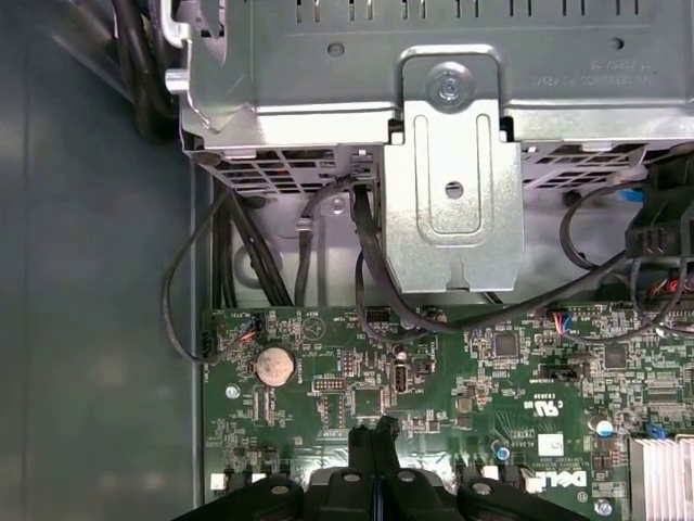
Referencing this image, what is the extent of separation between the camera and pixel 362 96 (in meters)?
0.154

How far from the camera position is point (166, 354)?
0.646ft

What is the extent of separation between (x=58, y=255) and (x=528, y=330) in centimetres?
21.6

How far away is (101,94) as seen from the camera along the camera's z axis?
0.491 ft

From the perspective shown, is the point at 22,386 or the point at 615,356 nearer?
the point at 22,386

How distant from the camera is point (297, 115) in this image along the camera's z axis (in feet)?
0.511

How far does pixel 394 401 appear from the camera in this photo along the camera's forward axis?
232 mm

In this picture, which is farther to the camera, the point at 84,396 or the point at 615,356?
the point at 615,356

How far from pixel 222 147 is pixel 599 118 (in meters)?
0.137

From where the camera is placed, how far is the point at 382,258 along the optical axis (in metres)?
0.161

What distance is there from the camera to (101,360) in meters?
0.148

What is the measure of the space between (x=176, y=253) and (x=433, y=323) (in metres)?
0.128

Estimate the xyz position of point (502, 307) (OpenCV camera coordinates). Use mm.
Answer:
(85, 22, 233)

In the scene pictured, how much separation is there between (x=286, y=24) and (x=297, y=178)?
71 mm

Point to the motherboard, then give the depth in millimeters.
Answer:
(466, 379), 231 millimeters

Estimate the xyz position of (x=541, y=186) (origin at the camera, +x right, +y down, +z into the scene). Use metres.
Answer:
(0.106, -0.044, 0.232)

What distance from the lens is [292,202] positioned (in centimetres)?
25.3
